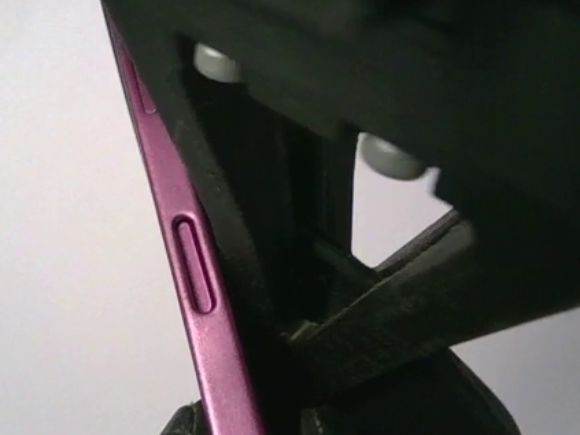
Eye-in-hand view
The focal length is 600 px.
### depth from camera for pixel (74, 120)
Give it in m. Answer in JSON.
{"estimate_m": 0.43}

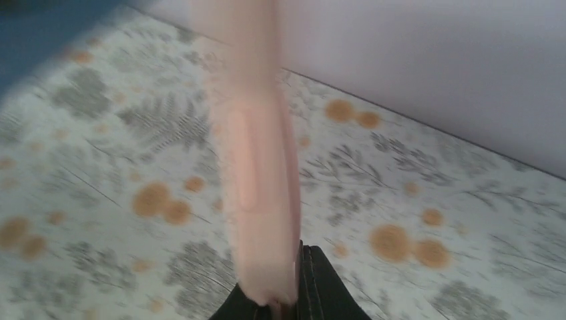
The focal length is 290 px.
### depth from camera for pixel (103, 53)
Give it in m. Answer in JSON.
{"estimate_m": 0.50}

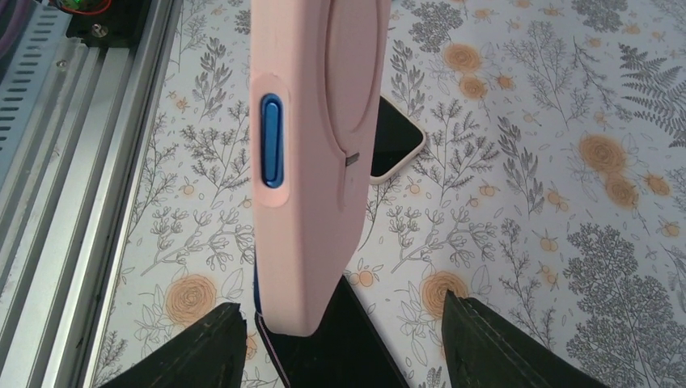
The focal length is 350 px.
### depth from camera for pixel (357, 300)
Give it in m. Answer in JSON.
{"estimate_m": 0.27}

